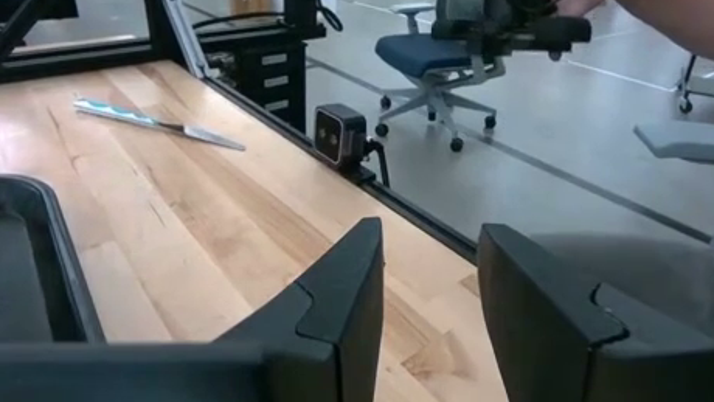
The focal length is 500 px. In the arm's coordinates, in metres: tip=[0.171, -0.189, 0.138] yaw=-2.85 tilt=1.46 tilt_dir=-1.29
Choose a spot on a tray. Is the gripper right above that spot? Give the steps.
Tray: pixel (31, 308)
Going straight down, the gripper lands: below the image
Gap right in the image ≈ -0.217 m
Gap up in the image ≈ 0.141 m
Image right, in the arm's axes = (cos(yaw), sin(yaw)) = (cos(-2.85), sin(-2.85)) = (-0.958, -0.287)
Image up, in the arm's axes = (-sin(yaw), cos(yaw)) = (0.287, -0.958)
Move = gap right × image right + gap up × image up = -0.217 × (-0.958, -0.287) + 0.141 × (0.287, -0.958) = (0.248, -0.073) m
Target = tip + move = (0.171, -0.189) + (0.248, -0.073) = (0.419, -0.262) m
Distance to move = √(0.248² + (-0.073)²) = 0.259 m
Lined up (within 0.02 m)? 0.259 ≥ 0.02, so no
